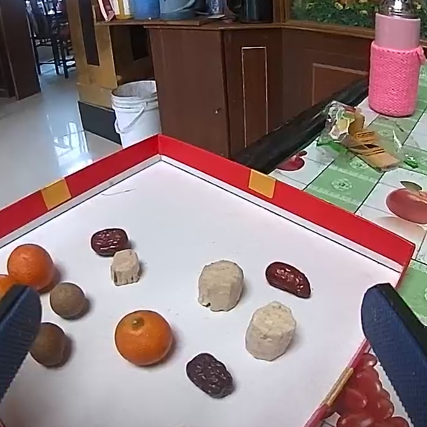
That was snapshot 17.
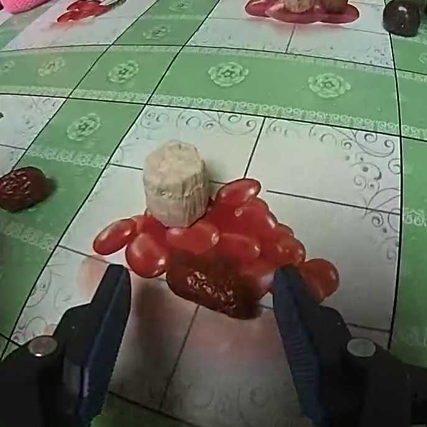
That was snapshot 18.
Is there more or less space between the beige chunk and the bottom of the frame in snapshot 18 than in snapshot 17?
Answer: More.
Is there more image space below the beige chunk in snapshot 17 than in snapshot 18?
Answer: No.
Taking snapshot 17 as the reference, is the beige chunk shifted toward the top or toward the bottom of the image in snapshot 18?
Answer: Toward the top.
